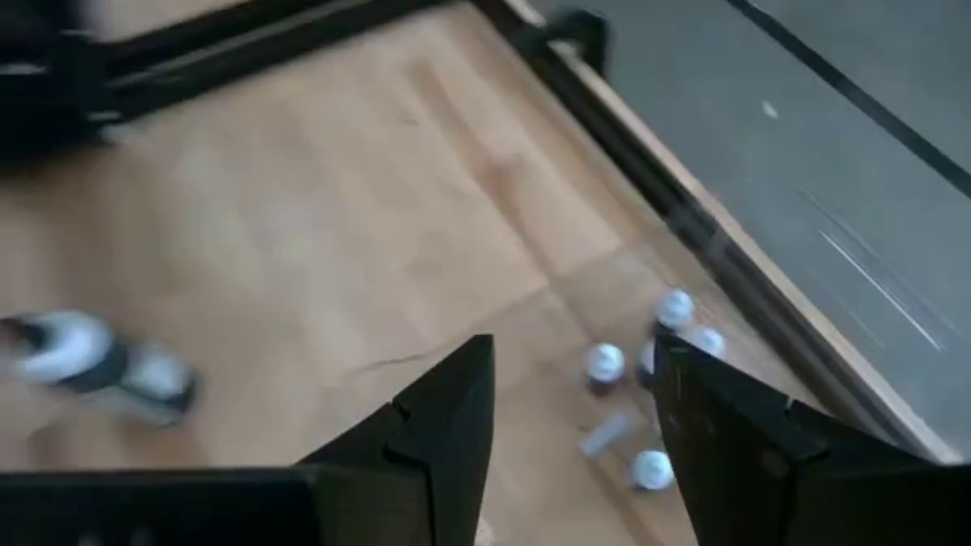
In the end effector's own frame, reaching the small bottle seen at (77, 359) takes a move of 211 millimetres to the left, 65 millimetres down and 104 millimetres forward.
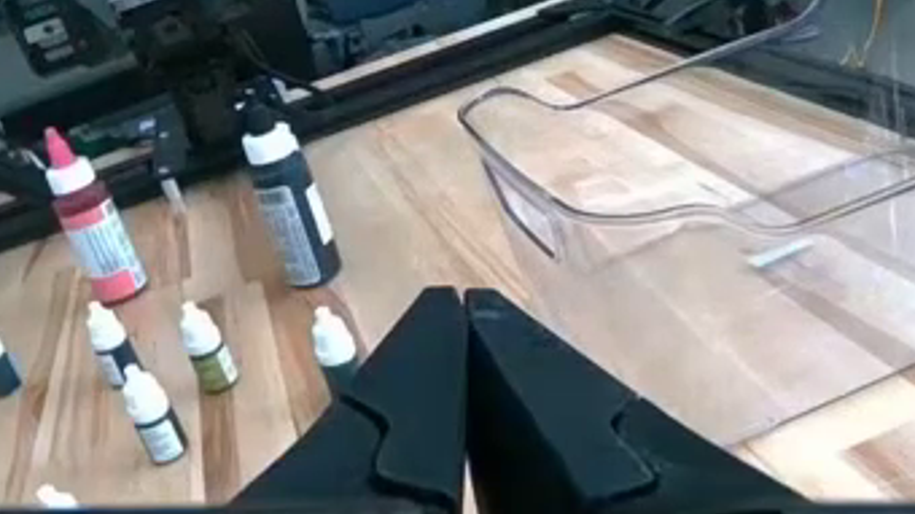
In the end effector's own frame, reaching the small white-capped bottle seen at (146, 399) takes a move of 119 millimetres to the left, 177 millimetres down and 234 millimetres forward.
